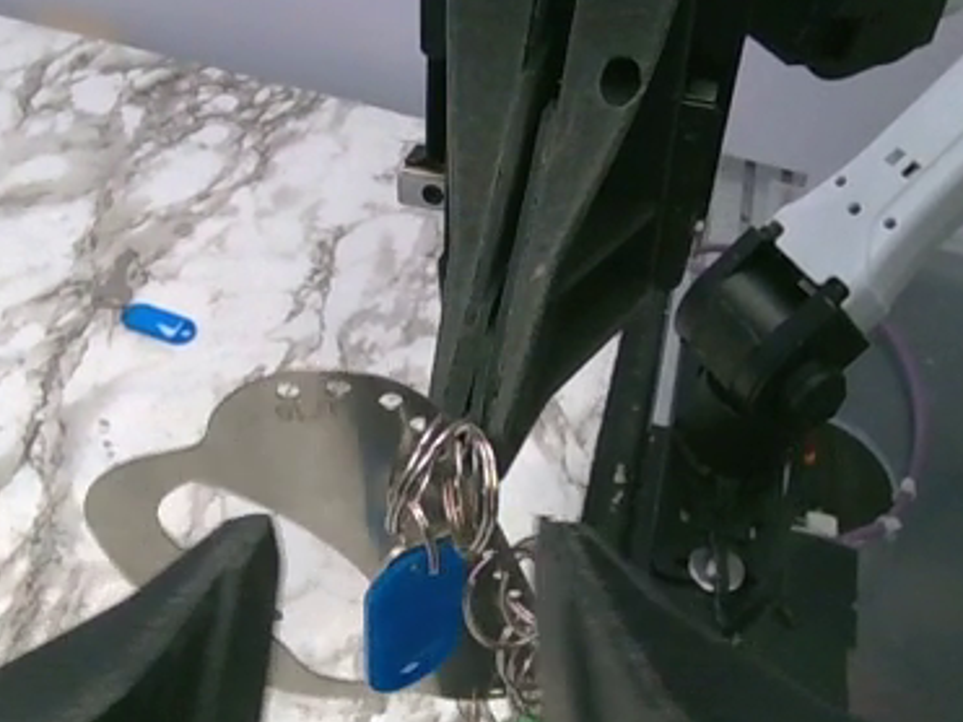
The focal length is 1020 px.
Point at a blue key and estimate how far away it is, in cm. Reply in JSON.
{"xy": [416, 603], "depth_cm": 19.0}
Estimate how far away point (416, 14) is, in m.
0.779
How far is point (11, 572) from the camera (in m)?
0.510
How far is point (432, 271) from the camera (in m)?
0.693
